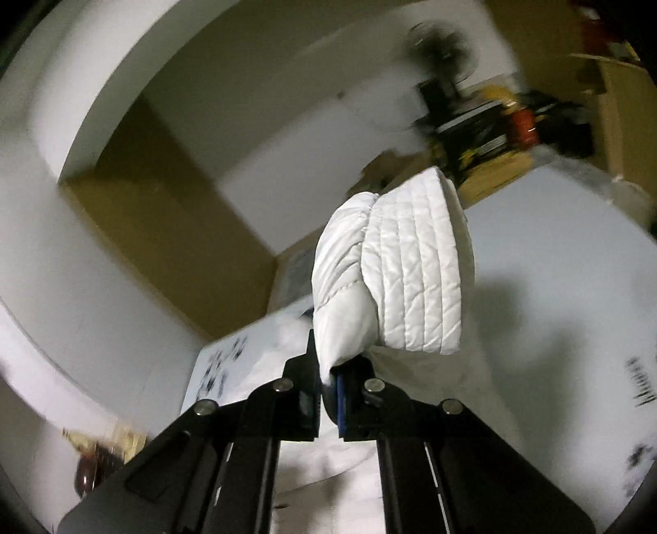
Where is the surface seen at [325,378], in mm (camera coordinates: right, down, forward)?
(-1, 41, 91)

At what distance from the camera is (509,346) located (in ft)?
0.92

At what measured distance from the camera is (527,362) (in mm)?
248

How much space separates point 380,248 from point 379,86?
1849 millimetres

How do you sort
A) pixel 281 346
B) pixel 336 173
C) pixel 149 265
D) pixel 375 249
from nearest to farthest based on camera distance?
pixel 375 249, pixel 281 346, pixel 149 265, pixel 336 173

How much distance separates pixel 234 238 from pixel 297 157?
74.5 centimetres

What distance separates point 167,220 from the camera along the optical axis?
1.16 m

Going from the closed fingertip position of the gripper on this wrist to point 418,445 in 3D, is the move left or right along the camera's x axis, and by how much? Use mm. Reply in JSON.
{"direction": "right", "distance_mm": 22}

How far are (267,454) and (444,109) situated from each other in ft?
5.52

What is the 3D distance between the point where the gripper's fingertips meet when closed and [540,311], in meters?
0.36

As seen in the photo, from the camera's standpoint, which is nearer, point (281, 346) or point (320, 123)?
point (281, 346)

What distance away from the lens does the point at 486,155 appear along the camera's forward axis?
1.22 metres

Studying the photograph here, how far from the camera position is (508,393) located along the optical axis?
0.775 ft

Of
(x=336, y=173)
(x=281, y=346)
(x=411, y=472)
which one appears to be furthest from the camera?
(x=336, y=173)

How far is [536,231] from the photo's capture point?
1.218 feet

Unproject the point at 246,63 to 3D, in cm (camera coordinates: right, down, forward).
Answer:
(-57.5, -146.2, 125.6)

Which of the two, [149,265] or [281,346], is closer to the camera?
[281,346]

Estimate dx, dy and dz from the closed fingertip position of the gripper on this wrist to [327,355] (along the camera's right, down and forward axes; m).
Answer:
(-0.001, -0.004, -0.036)

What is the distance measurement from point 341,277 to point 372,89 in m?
1.84

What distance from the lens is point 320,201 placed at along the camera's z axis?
1884 mm

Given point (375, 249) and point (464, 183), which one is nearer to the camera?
point (375, 249)

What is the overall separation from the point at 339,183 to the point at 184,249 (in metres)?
1.18

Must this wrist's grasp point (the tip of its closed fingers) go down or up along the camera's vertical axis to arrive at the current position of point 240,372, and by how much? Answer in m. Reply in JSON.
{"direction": "down", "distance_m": 0.250}

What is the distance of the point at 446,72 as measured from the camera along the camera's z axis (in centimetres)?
107.0

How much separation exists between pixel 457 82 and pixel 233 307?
2.07 m

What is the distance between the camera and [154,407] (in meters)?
0.62

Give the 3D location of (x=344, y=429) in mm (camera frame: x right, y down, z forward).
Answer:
(5, 50, 68)
